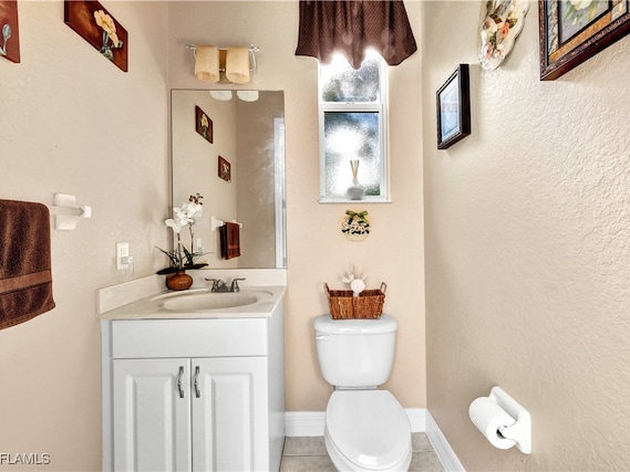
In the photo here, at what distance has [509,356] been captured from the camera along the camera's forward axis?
1.04m

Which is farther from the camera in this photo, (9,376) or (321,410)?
(321,410)

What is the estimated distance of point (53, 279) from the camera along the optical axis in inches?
44.1

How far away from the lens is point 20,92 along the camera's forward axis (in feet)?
3.32

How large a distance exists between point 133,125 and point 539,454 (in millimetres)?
2015

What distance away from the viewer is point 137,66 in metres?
1.66

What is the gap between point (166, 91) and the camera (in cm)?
198

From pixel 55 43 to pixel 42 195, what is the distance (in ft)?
1.72

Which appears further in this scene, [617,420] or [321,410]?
[321,410]

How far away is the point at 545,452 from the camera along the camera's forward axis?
0.87 m

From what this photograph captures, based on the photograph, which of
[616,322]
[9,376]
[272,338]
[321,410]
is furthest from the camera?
[321,410]

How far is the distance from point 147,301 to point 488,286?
1.47 metres

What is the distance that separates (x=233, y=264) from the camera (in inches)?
78.5

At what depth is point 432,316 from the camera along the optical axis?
1805mm

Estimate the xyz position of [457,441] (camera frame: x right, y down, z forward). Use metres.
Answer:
(0.66, 0.94, 1.49)

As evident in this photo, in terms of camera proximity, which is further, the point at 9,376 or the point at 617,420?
the point at 9,376

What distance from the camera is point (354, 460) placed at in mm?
1186

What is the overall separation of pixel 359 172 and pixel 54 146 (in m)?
1.43

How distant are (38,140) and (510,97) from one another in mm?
1486

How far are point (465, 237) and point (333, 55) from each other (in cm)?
127

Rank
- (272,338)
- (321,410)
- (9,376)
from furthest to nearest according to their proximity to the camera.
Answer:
(321,410) > (272,338) > (9,376)

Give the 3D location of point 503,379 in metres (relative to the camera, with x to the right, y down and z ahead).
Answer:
(0.63, 0.48, 1.08)

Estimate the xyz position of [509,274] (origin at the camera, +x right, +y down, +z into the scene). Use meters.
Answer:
(0.63, 0.12, 1.03)
